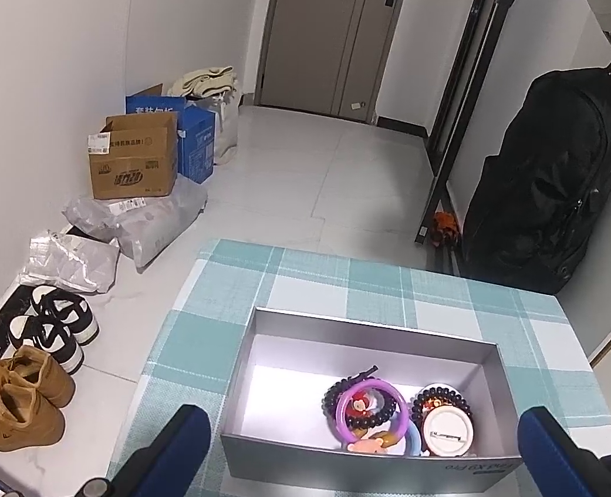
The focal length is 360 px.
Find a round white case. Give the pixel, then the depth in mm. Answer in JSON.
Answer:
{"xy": [446, 427], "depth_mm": 222}

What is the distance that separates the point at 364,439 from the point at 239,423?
82mm

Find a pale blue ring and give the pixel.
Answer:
(413, 439)

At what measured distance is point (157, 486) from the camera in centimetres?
6.3

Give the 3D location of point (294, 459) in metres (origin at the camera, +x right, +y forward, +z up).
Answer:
(-0.009, 0.167, -0.110)

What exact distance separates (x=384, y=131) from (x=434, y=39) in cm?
74.5

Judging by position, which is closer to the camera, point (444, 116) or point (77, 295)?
point (77, 295)

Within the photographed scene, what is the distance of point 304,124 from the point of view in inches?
87.23

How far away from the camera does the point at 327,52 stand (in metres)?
2.206

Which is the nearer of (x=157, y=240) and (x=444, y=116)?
(x=157, y=240)

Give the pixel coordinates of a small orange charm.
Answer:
[370, 446]

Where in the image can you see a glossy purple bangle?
(370, 406)

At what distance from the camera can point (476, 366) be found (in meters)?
0.248

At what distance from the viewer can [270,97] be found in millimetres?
2455

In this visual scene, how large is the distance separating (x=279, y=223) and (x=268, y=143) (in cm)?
78.3

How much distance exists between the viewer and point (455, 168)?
137.8 cm

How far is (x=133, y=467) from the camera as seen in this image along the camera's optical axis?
0.064 metres

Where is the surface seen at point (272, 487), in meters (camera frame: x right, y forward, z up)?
(-0.026, 0.192, -0.148)

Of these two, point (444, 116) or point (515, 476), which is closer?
point (515, 476)

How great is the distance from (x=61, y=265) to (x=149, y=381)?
0.784 metres

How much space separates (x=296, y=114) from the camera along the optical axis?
240.0 cm
